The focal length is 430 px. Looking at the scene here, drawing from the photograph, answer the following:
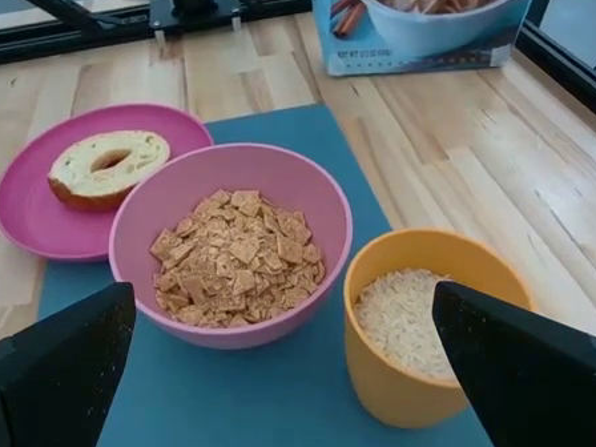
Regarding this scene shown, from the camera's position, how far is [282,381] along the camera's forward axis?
0.895ft

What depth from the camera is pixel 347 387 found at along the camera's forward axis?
10.65 inches

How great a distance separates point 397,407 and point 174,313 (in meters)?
0.145

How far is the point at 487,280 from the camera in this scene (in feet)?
0.714

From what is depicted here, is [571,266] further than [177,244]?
Yes

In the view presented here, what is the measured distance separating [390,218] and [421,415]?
0.589 feet

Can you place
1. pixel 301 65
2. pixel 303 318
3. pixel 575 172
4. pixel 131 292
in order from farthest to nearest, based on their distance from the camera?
pixel 301 65
pixel 575 172
pixel 303 318
pixel 131 292

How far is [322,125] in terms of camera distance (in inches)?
17.48

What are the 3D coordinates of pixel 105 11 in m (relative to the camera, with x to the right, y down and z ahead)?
(-0.276, -0.306, 0.592)

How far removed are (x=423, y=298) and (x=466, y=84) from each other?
34.3 cm

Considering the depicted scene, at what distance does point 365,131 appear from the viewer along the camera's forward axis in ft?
1.440

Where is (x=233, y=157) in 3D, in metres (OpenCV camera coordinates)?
(-0.048, -0.049, 0.317)

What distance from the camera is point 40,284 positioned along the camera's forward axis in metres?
0.321

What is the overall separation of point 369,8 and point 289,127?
0.154 meters

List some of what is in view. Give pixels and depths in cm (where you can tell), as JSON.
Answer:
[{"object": "blue mat", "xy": [285, 407], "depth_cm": 26.2}, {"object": "grain-filled amber cup", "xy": [431, 319]}, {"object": "pink plate", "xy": [40, 221], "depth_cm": 34.9}, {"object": "bagel", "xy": [103, 164], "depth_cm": 37.6}]

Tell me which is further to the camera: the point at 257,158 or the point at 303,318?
the point at 257,158

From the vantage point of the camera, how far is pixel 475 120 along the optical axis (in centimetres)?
44.6

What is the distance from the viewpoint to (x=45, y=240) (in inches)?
13.19
